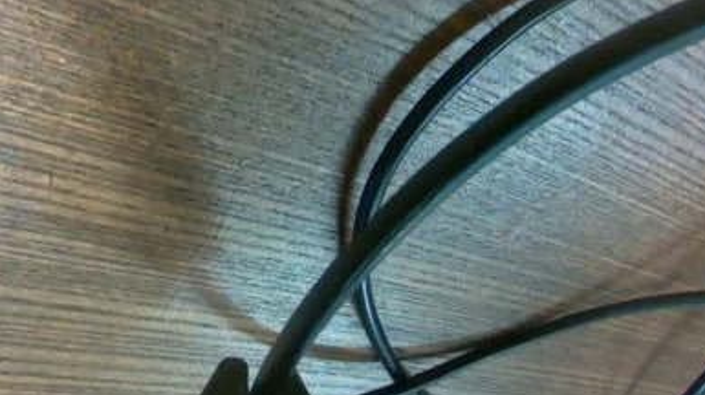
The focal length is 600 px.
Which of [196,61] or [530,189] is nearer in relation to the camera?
[196,61]

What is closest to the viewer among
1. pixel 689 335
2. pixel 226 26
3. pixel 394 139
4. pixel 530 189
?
pixel 226 26

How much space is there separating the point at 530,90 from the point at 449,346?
0.078 meters

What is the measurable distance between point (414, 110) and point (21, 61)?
6.2cm

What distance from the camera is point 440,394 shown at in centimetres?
15.6

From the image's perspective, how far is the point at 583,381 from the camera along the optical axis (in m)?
0.181

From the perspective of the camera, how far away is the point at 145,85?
81 mm

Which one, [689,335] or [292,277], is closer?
[292,277]

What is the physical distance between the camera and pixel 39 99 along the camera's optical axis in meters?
0.075

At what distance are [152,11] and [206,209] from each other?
1.33 inches

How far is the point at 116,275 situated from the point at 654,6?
105 millimetres

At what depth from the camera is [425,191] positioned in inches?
3.50

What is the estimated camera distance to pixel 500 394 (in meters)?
0.168

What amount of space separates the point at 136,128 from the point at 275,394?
4.2cm

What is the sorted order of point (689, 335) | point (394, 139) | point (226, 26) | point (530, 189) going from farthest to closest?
point (689, 335) → point (530, 189) → point (394, 139) → point (226, 26)

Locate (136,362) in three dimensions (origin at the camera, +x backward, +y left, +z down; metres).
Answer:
(-0.109, 0.041, 0.032)

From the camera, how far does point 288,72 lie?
0.089 metres

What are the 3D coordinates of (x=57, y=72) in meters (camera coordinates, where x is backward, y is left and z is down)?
(-0.074, 0.039, -0.017)

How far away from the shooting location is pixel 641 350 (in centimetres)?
18.4

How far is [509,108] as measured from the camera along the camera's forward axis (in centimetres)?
8.7

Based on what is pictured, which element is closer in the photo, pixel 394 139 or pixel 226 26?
pixel 226 26

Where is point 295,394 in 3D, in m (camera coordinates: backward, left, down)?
(-0.080, 0.008, 0.026)

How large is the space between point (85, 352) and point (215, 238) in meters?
0.032
